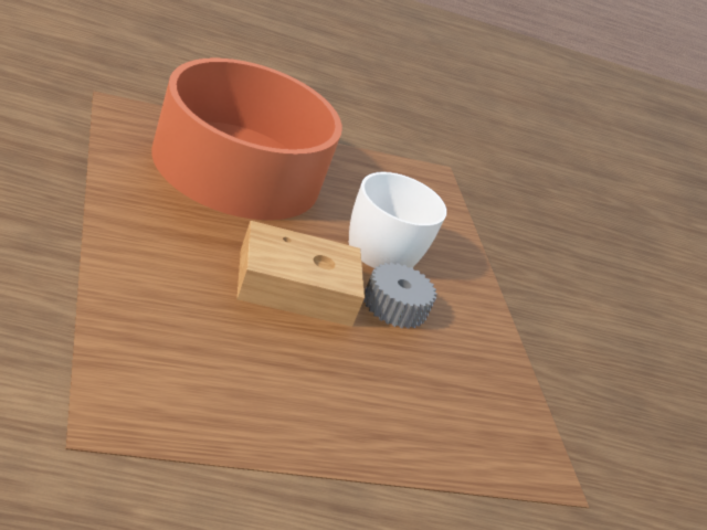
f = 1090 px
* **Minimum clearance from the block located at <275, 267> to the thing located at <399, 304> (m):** 0.008
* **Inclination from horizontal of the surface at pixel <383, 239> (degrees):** 85
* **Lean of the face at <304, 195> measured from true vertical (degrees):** 0
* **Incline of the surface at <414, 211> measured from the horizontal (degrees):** 85
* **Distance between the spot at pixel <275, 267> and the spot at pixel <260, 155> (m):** 0.086
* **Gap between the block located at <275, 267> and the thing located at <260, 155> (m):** 0.036
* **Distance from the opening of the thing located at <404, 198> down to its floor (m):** 0.040
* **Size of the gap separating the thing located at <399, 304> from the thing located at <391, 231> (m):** 0.010
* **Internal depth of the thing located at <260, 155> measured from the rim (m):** 0.049
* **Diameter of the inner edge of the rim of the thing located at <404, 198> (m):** 0.055
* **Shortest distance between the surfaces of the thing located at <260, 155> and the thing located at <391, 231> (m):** 0.029
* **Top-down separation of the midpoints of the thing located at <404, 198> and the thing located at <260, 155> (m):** 0.118
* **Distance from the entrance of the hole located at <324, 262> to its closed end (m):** 0.004
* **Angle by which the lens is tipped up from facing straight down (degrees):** 57
